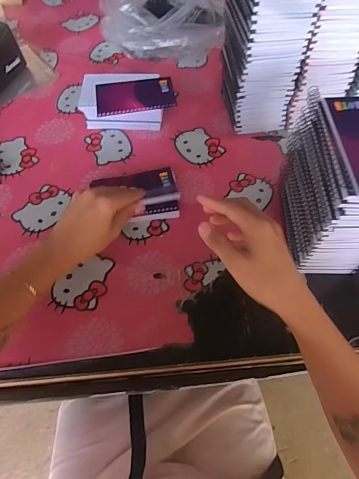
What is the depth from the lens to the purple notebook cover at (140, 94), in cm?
56.6
